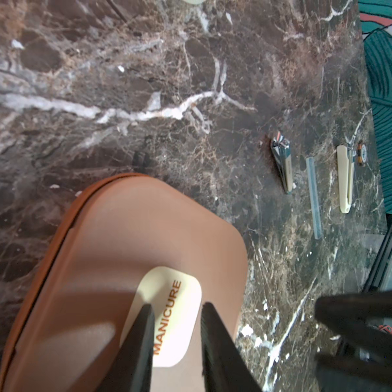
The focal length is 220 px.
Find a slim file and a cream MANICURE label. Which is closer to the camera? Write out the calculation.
Slim file: at (312, 196), depth ~ 25.5 cm
Cream MANICURE label: at (172, 305), depth ~ 10.5 cm
Comparison: 10.5 < 25.5
Answer: cream MANICURE label
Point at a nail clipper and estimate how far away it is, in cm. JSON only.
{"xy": [283, 162], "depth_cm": 20.3}
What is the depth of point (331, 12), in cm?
29.8
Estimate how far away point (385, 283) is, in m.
0.416
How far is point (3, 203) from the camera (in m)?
0.090
